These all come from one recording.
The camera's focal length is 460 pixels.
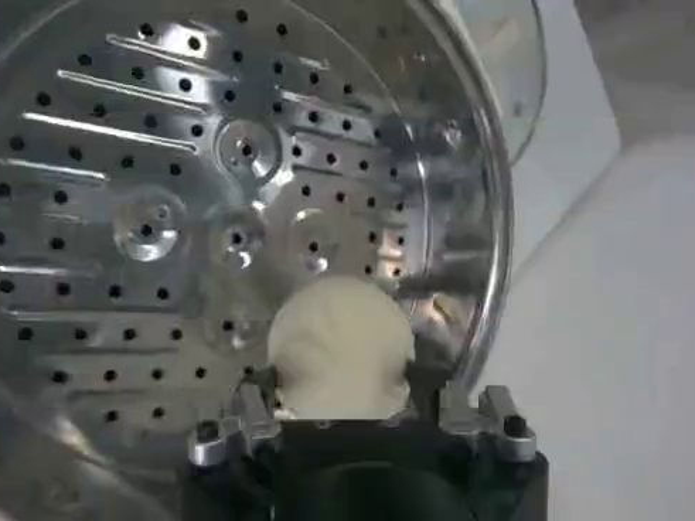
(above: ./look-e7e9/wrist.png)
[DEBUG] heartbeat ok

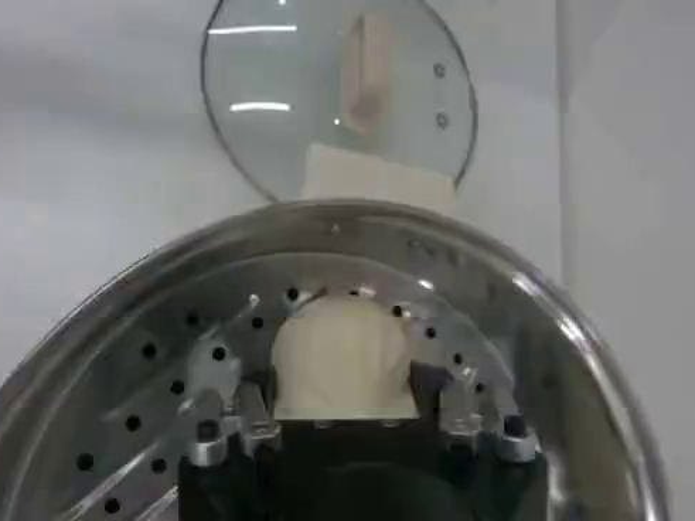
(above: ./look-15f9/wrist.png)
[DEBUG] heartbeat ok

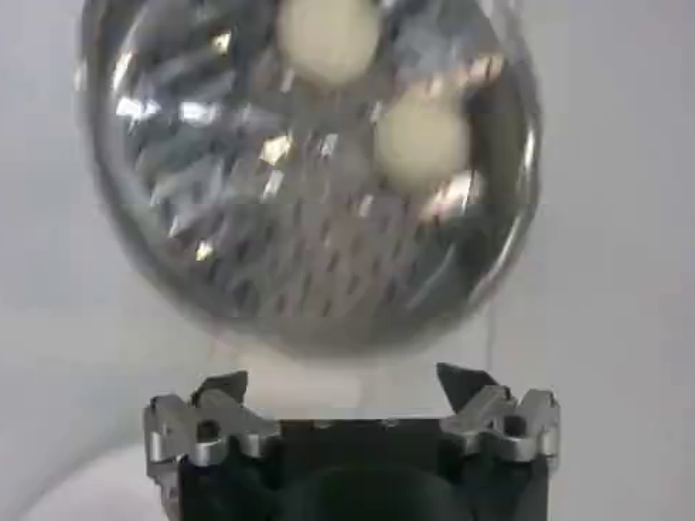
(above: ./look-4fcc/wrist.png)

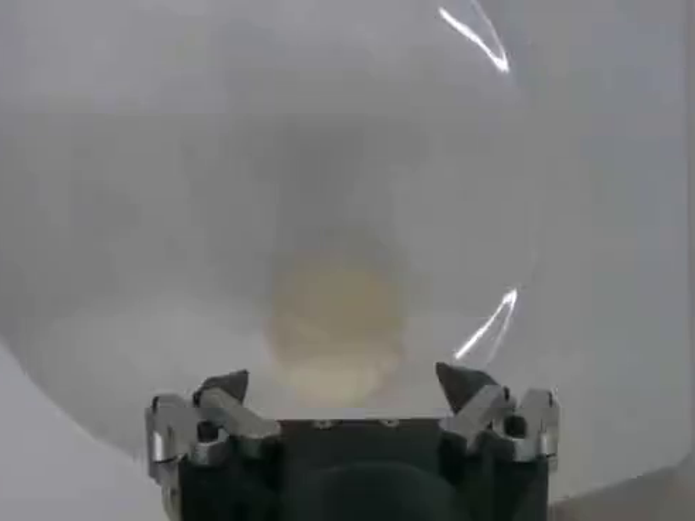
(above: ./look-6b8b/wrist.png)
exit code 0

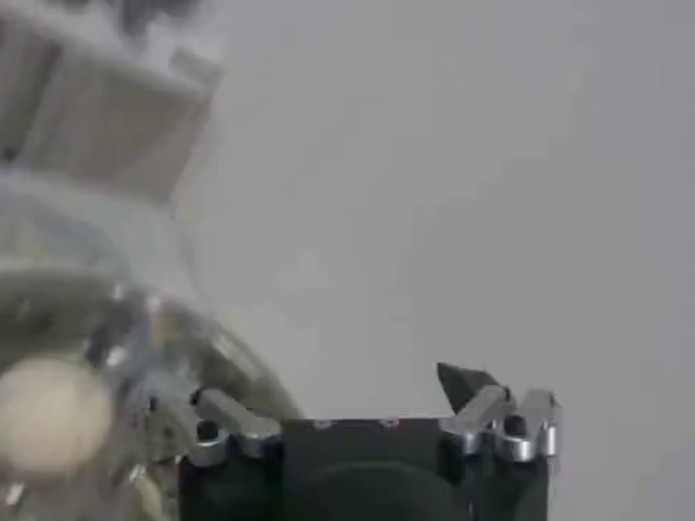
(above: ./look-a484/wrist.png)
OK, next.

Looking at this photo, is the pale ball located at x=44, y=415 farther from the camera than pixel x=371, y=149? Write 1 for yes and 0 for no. 0
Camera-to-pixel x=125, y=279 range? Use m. 0.640 meters
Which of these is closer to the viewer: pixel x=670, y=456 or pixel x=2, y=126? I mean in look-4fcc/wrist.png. pixel x=2, y=126
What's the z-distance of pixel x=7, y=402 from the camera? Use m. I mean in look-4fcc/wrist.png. 0.368 meters
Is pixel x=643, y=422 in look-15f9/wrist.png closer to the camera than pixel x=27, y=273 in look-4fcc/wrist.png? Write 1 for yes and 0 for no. 1
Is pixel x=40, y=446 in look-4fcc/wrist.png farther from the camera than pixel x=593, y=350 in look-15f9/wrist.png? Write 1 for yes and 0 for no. 1
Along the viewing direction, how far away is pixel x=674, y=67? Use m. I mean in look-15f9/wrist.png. 0.450 meters
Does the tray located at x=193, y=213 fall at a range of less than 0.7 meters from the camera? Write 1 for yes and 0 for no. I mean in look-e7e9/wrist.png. 1
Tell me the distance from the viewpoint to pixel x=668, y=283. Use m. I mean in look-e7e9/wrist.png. 0.487 meters
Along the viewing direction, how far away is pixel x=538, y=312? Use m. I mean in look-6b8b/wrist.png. 0.336 meters
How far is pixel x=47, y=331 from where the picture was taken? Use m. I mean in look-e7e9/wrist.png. 0.239 meters
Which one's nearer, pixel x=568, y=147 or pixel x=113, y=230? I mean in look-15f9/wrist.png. pixel x=113, y=230
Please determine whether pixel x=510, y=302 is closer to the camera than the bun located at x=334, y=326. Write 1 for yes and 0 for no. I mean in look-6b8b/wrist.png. 0
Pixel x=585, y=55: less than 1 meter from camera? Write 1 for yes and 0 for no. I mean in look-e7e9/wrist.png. 1
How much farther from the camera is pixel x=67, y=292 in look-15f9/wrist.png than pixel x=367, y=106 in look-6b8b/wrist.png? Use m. 0.061 meters
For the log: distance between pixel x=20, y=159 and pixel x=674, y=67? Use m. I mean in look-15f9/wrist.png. 0.585 meters
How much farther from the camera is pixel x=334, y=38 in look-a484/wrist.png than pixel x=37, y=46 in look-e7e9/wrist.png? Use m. 0.428 meters
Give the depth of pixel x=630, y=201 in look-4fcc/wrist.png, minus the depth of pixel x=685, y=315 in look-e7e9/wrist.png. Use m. 0.143 meters
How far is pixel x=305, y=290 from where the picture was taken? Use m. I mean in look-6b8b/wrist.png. 0.276 meters
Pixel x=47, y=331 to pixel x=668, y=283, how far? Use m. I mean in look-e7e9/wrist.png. 0.551 meters
